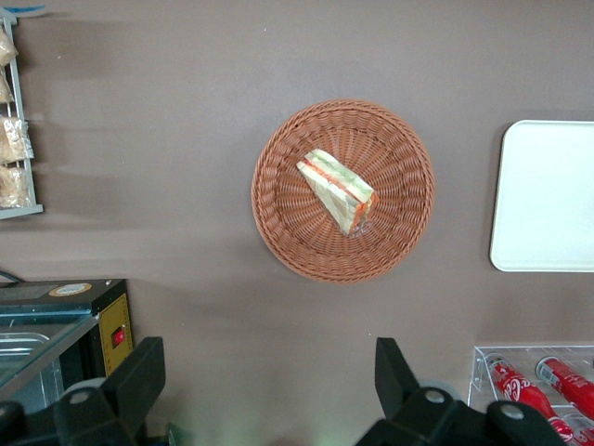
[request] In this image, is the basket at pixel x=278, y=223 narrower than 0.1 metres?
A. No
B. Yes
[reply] A
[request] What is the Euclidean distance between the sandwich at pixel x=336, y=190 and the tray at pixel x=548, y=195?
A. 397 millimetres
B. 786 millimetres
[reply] A
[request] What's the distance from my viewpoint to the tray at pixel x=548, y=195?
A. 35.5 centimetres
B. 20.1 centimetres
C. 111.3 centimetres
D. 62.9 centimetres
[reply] D
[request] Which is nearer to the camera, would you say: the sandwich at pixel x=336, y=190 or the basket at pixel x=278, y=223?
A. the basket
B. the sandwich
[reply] B
